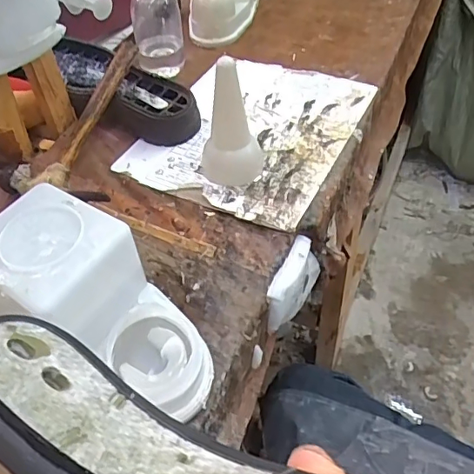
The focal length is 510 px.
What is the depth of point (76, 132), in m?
0.603
